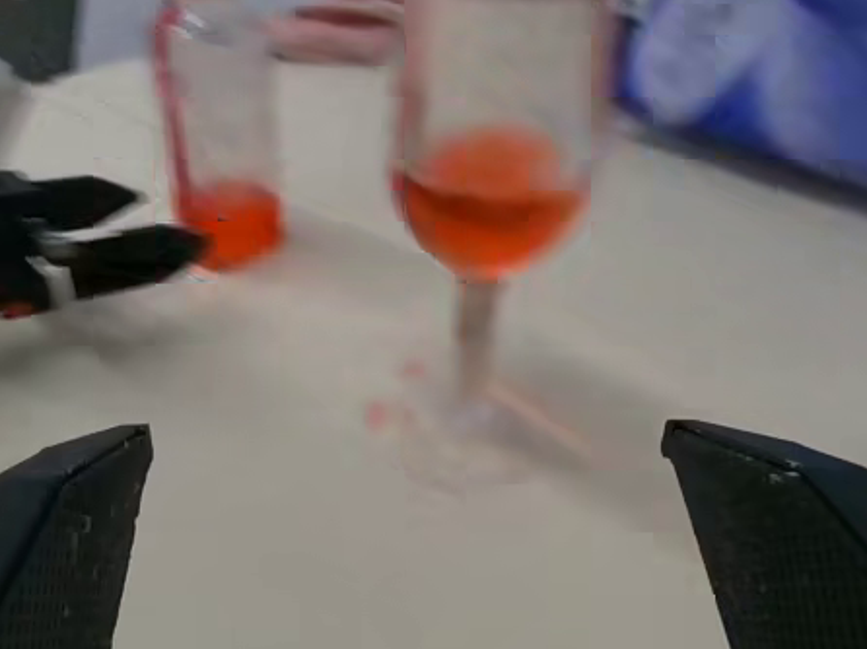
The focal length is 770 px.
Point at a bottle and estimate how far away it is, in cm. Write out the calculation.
Location: (214, 67)
Edge pixels: (164, 122), (272, 111)
Size in the image = sqrt((272 - 164)^2 + (122 - 111)^2) = 109 px
Actual size ≈ 5.7 cm
Distance = focal length * actual size / size in the image = 770 * 5.7 / 109 = 40.3 cm
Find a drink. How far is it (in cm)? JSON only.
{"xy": [486, 201], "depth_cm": 23.7}
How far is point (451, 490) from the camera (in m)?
0.29
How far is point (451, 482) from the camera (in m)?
0.30
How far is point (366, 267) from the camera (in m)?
0.44
